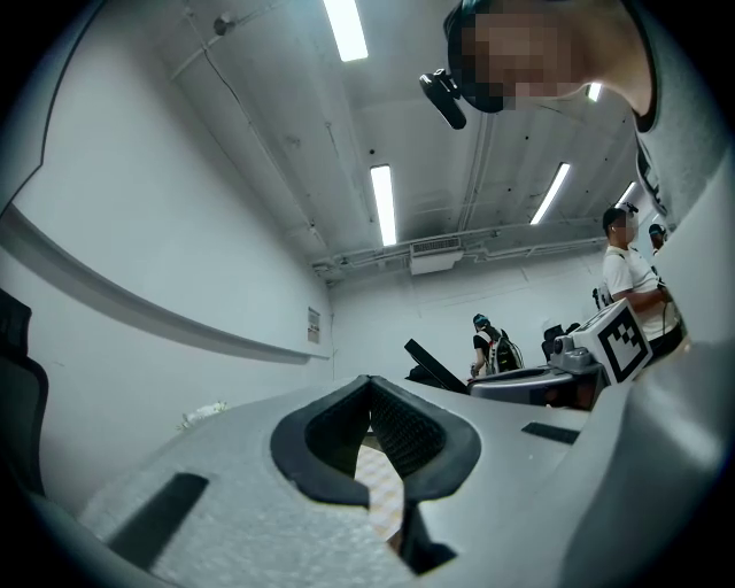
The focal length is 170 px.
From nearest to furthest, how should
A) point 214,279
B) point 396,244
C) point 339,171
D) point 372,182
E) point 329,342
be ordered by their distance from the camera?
1. point 214,279
2. point 372,182
3. point 339,171
4. point 396,244
5. point 329,342

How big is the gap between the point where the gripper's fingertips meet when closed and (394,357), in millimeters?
3114

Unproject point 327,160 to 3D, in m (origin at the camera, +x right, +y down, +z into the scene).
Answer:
(-0.474, -1.559, 1.736)

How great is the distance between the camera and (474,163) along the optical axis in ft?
5.990

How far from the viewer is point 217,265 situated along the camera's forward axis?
1.167 m

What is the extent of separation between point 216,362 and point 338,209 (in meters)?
2.347

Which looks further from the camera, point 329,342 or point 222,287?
point 329,342

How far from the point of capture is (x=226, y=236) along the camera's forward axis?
4.220 ft

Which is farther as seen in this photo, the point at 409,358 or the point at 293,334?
the point at 409,358

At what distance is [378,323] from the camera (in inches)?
128.93

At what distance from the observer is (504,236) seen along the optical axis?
3225mm

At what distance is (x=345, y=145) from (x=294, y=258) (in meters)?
1.695

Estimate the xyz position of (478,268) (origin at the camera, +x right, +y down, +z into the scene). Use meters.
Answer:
(2.363, -0.508, 3.340)

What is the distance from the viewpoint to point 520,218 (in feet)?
9.874

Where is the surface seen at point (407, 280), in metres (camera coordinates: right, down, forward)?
(0.805, -0.227, 3.514)

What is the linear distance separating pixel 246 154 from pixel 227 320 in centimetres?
167.6

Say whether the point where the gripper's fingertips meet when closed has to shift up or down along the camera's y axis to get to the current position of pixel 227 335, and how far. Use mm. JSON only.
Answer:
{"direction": "down", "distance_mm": 339}

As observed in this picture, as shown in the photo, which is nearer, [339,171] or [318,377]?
[339,171]

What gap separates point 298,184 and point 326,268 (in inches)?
61.74

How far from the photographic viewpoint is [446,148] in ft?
5.804

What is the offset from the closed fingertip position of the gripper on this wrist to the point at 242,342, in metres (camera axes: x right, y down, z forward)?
(-1.234, 0.448, 1.340)

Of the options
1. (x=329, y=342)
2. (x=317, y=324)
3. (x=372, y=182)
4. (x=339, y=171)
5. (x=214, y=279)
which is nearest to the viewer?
(x=214, y=279)

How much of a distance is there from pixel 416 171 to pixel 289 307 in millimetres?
2525

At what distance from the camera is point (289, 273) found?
2.316 meters

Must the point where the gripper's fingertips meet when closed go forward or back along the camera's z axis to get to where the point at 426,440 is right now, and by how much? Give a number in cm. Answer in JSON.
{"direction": "back", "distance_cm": 5.0}

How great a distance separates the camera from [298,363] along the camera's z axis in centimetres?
227.6

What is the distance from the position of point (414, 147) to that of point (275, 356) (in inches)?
121.65
